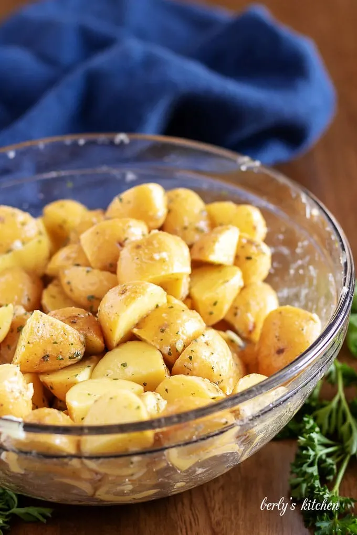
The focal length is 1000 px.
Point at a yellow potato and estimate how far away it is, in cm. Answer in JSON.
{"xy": [93, 393], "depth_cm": 52.3}
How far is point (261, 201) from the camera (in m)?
0.738
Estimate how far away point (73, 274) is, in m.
0.610
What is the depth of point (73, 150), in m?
0.764
